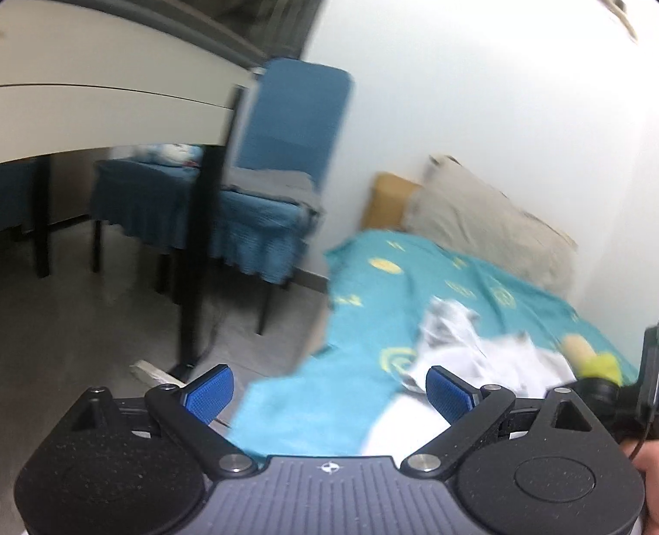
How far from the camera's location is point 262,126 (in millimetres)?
1192

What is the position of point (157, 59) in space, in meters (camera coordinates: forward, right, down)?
(0.302, -0.218, -0.269)

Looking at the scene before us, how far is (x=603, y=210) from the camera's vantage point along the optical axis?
3.427 ft

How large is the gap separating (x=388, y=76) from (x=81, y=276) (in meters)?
1.42

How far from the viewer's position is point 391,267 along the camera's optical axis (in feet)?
2.39

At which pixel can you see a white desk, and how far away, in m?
(90, 99), 0.238 m

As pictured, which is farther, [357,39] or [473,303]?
[357,39]

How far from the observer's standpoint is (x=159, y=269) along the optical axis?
1053 millimetres

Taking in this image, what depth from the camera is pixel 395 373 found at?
350 millimetres

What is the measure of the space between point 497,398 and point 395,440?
0.21 metres

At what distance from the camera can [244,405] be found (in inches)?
11.34

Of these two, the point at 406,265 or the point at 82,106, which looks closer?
the point at 82,106

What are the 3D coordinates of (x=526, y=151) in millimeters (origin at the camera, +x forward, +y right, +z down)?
(1071, 795, -485)

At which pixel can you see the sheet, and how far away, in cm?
(370,292), 57.8 cm

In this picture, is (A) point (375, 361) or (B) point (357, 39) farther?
(B) point (357, 39)

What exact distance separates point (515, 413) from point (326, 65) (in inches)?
54.68

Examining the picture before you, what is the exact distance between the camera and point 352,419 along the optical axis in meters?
0.28

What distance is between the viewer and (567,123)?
981 millimetres

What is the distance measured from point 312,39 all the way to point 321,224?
0.83 meters
